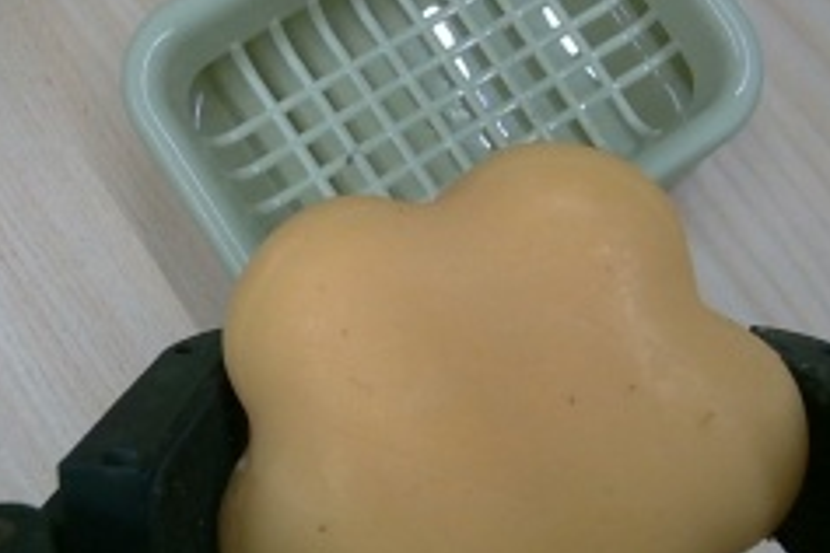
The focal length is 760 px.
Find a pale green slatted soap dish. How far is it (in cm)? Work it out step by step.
Pixel: (418, 40)
Endpoints: (135, 121), (729, 0)
Span in pixels = √((729 - 135)² + (121 - 0)²) = 606 px
Actual span ≈ 12.7 cm
Depth = focal length × actual span / span in pixels = 760 × 12.7 / 606 = 15.9 cm
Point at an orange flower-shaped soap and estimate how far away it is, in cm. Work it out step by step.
Pixel: (527, 456)
Endpoints: (255, 435), (805, 445)
Span in pixels = √((805 - 255)² + (445 - 435)²) = 550 px
Actual span ≈ 5.6 cm
Depth = focal length × actual span / span in pixels = 760 × 5.6 / 550 = 7.7 cm
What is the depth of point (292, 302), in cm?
7.5
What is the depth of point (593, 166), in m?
0.08
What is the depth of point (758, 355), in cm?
7.8
